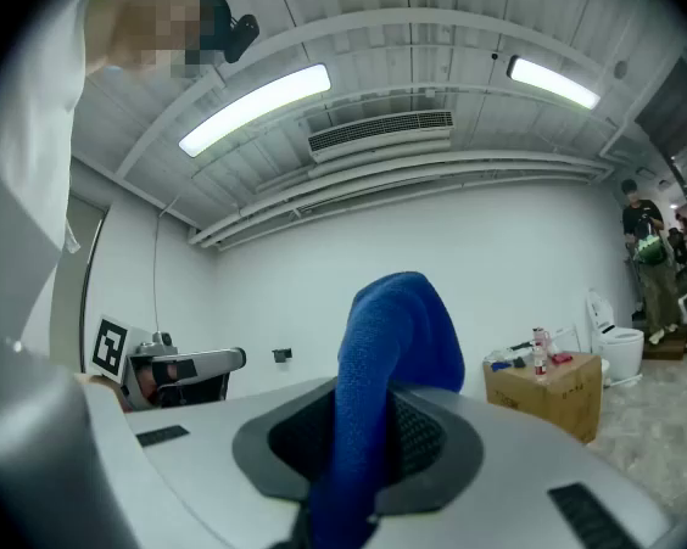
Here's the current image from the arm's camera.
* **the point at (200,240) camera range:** 80 in
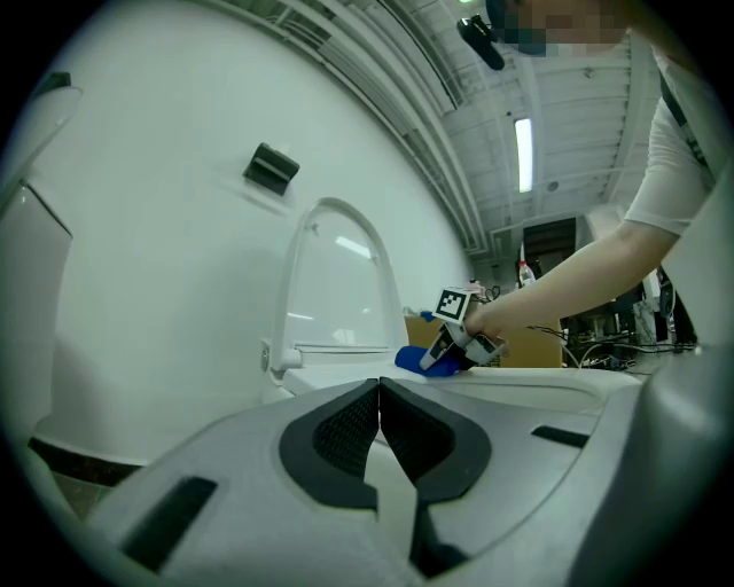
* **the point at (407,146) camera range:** 58 in
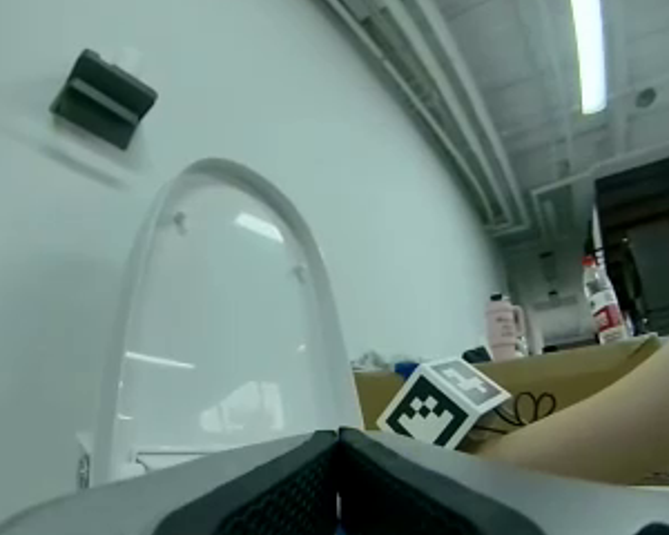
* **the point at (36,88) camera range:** 18 in
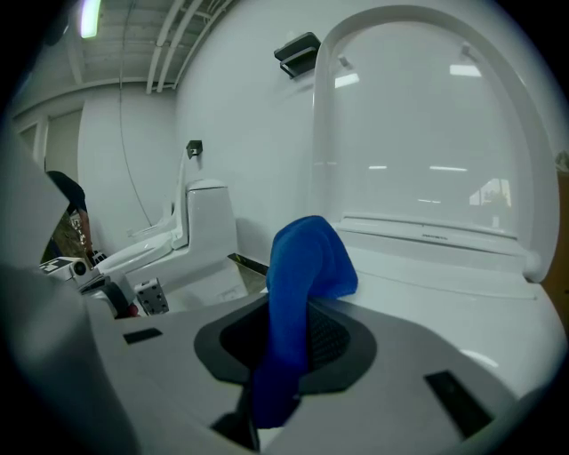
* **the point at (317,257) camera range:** 4 in
